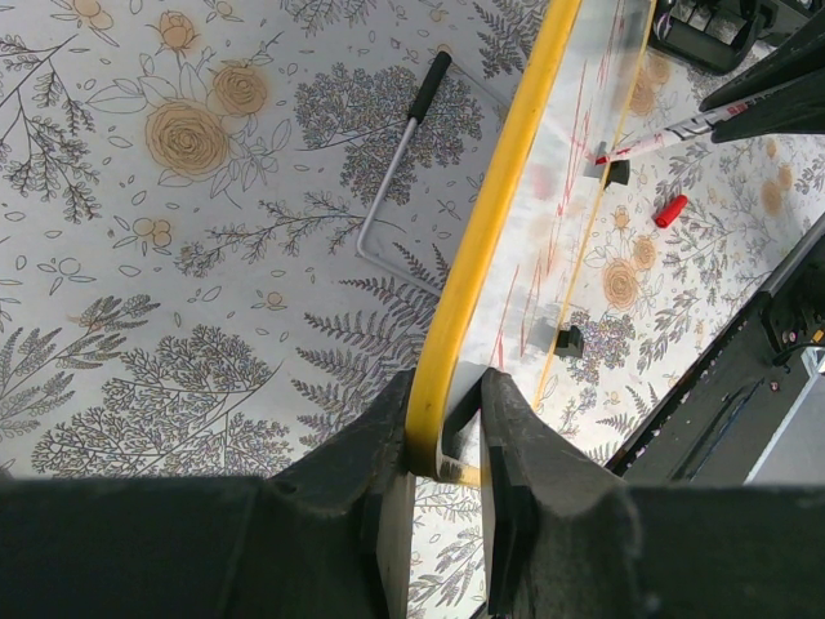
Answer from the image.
Which side of the fingers is the thin metal rod at column 362, row 252 on, and how far over? (Unit: m) Answer: 0.058 m left.
how far ahead along the gripper direction is the thin metal rod at column 362, row 252
(Unit: m) Answer: 0.161 m.
